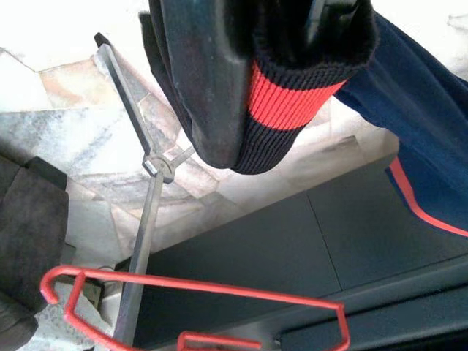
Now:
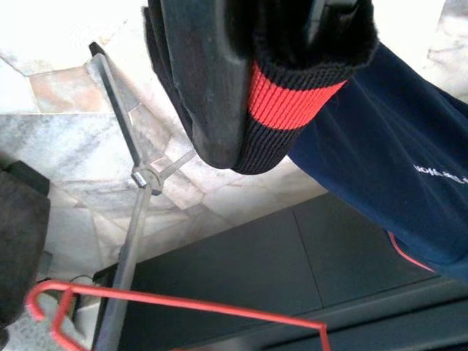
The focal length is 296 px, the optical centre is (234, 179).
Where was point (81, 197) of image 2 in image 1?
[98, 190]
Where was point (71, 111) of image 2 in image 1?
[82, 105]
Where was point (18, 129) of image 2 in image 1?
[33, 126]
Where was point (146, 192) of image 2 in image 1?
[157, 180]
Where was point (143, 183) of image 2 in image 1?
[154, 171]
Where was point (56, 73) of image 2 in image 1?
[65, 67]
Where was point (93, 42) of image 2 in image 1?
[98, 33]
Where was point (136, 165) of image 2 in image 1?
[146, 154]
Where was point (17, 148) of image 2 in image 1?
[33, 144]
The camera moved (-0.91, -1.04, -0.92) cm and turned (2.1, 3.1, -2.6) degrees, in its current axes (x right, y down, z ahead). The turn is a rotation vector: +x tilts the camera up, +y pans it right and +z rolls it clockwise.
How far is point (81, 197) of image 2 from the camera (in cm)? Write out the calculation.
Match in image 1: (98, 190)
Lens distortion: small
Without the rotation = (98, 190) rotated by (-2.1, -3.1, 2.6) degrees = (77, 195)
Shift in x = 77 - 81 = -4 px, too small to triangulate
Depth ≈ 109.8 cm
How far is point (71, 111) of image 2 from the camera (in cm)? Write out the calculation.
Match in image 1: (82, 105)
Lens distortion: small
Without the rotation = (82, 105) rotated by (-2.1, -3.1, 2.6) degrees = (66, 107)
Shift in x = 66 - 71 = -5 px, too small to triangulate
Depth ≈ 84.7 cm
